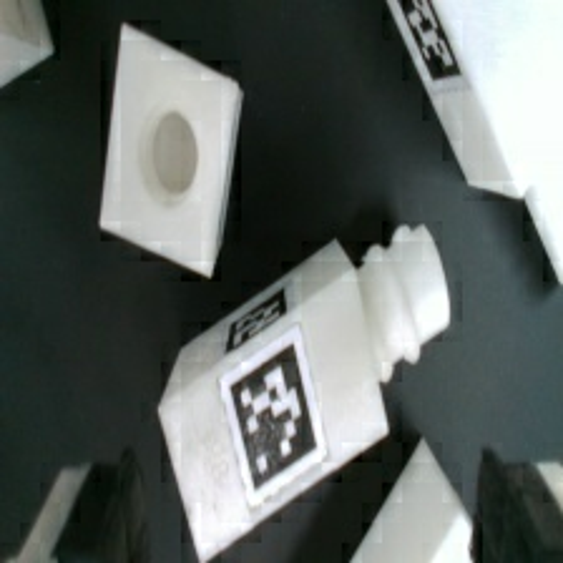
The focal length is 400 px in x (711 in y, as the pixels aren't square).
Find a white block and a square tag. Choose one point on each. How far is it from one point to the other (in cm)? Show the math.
White block: at (174, 119), depth ≈ 11.4 cm
Square tag: at (272, 410), depth ≈ 11.6 cm
Offset across the image ≈ 5.5 cm
Depth offset = 11.6 - 11.4 = 0.2 cm
Distance = √(offset across the image² + depth offset²) = √(5.5² + 0.2²) = 5.5 cm
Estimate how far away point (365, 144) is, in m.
0.14
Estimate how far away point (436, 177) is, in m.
0.14
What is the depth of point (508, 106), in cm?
10.8
